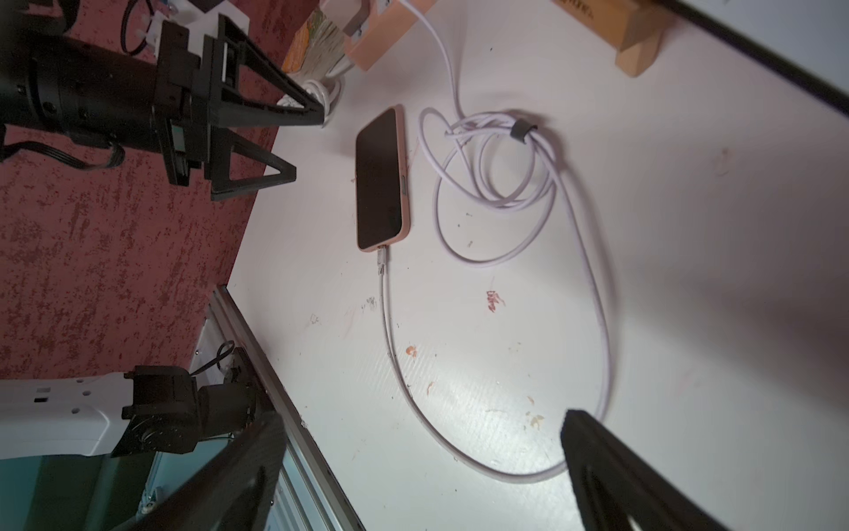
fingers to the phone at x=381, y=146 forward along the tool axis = 30.6 centimetres
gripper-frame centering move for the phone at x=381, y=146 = left by 4.6 centimetres, up by 4.3 centimetres
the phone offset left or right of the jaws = left by 4.6 centimetres
